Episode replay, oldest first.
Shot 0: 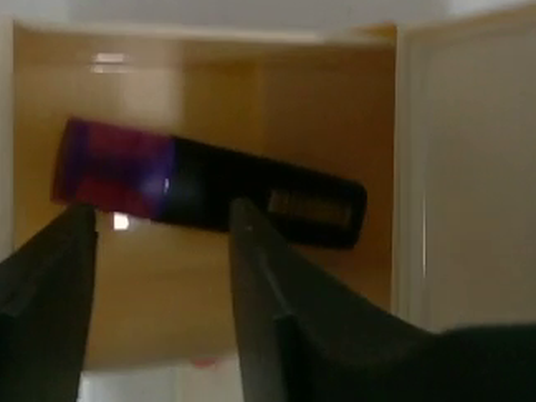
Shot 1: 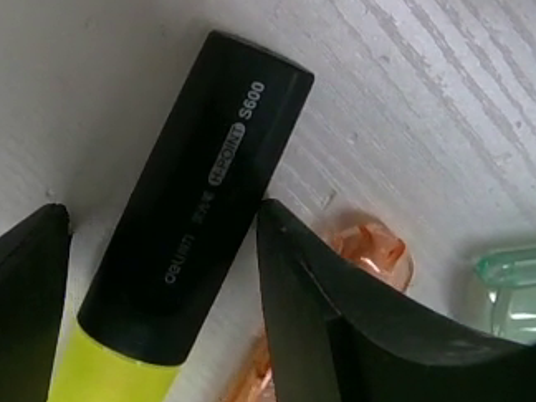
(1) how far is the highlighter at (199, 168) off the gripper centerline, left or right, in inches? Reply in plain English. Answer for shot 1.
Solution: My estimate is 0.3 inches right.
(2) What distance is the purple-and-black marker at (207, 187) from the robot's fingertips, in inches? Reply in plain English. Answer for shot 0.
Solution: The gap is 2.1 inches.
